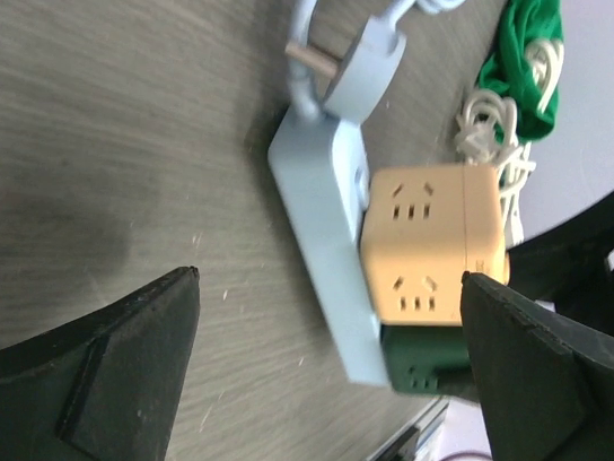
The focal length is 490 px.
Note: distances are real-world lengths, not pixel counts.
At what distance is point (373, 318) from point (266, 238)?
0.064 meters

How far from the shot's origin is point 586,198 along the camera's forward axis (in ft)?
2.231

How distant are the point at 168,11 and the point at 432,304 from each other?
0.154 m

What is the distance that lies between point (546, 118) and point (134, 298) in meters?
0.449

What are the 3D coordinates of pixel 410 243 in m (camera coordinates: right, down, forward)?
(0.042, 0.005, 0.196)

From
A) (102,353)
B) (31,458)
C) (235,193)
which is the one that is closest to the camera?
(31,458)

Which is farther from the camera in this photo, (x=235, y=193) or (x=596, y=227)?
(x=596, y=227)

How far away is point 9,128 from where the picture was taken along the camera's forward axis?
117mm

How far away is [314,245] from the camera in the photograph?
0.209 metres

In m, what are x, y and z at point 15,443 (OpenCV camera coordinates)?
(-0.039, 0.029, 0.068)

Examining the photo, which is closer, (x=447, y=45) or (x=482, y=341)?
(x=482, y=341)

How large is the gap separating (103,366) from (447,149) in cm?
37.7

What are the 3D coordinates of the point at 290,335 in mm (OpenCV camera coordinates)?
(-8, 55, 261)

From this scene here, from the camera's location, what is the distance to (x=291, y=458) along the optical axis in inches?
11.93

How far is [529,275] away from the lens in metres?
0.266

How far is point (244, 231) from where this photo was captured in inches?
8.05

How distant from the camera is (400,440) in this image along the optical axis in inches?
21.02

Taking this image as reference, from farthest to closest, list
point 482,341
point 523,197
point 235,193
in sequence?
point 523,197
point 235,193
point 482,341

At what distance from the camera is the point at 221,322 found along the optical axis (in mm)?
206

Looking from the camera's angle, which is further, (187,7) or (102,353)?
(187,7)

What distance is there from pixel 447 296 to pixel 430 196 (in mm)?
44

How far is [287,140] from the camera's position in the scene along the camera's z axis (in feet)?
0.603

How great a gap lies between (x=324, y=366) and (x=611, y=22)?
0.686 m
